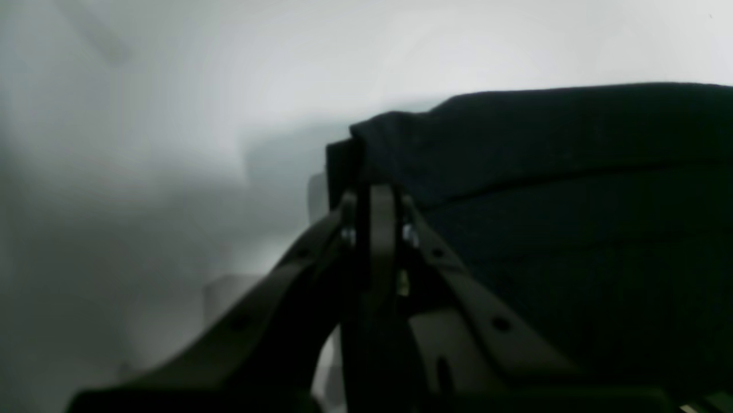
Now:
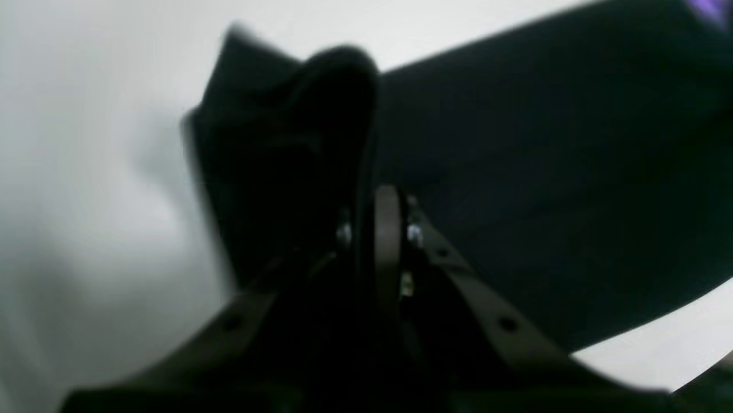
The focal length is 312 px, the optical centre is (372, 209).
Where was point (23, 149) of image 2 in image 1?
[296, 24]
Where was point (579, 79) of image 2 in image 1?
out of view
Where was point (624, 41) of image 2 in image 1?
out of view
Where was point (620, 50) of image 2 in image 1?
out of view
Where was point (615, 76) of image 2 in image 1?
out of view
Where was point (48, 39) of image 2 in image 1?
out of view
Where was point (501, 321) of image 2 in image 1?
on the gripper
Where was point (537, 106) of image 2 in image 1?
out of view
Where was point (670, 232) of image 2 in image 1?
out of view
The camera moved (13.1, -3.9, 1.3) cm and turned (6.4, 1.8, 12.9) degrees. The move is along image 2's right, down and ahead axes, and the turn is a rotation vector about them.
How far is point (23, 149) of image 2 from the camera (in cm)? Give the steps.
Same point in image 1: (296, 24)
Lens distortion: too large to triangulate
Depth ≈ 17.4 cm
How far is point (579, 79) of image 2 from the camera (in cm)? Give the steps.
Same point in image 1: out of view, so can't triangulate
Depth ≈ 16.4 cm
